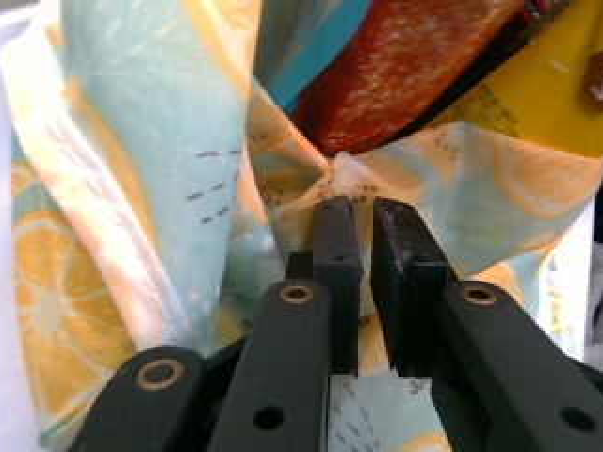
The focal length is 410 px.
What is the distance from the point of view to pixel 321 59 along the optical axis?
0.09 m

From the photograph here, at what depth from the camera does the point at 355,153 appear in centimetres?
12.5

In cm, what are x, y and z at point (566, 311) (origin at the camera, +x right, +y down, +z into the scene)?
(14.9, 4.8, 22.2)

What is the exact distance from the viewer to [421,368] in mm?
78

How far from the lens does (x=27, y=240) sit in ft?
0.31

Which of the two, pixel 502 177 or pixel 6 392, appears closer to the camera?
pixel 6 392

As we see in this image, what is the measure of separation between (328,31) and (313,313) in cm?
5.5

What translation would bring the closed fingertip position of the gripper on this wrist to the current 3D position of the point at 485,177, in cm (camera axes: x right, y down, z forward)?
(4.2, -1.7, 1.4)

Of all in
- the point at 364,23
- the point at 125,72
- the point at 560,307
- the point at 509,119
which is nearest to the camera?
the point at 125,72

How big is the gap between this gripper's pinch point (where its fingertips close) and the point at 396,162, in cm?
2.5

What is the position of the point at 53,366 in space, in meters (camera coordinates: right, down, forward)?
(-0.049, 0.028, 0.082)

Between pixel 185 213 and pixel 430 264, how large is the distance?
0.146 ft

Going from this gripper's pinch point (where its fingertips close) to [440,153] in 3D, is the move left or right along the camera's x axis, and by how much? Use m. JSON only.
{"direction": "right", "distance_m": 0.026}

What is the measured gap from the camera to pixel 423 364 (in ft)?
0.26

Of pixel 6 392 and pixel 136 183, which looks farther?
pixel 6 392

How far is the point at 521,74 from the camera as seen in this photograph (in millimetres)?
111

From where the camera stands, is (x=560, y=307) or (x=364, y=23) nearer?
(x=364, y=23)

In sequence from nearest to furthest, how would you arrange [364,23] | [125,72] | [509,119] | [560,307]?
[125,72]
[364,23]
[509,119]
[560,307]

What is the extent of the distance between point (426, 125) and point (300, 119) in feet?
0.14

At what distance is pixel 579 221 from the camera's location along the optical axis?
274 millimetres

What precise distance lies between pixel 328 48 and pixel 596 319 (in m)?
0.29

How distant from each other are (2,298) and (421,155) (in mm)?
113

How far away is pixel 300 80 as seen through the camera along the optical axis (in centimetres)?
9.2

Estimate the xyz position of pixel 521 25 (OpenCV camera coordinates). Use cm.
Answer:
(5.8, -5.3, 10.5)

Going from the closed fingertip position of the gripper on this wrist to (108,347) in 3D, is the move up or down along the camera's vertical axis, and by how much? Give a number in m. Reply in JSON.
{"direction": "down", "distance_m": 0.022}

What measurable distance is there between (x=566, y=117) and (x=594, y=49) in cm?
1.8

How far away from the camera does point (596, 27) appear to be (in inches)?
3.80
